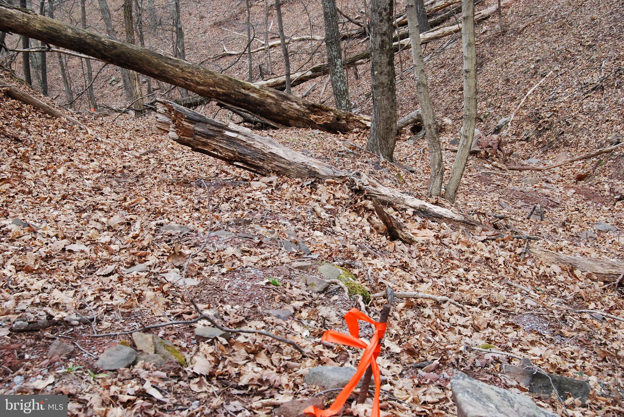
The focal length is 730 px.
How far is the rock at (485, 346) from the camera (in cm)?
278.0
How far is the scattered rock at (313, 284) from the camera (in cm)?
344.0
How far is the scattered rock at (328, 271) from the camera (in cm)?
368.0
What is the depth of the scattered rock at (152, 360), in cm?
255.0
